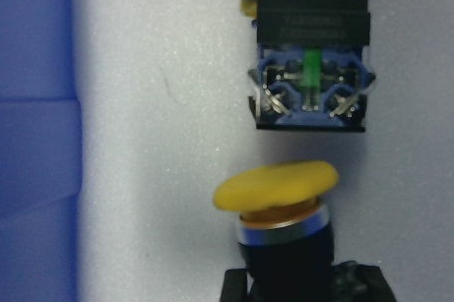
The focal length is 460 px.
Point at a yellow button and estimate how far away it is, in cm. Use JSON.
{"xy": [267, 187], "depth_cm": 13.3}
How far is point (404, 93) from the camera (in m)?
0.161
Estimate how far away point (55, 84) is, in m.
0.148
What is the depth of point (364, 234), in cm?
16.5
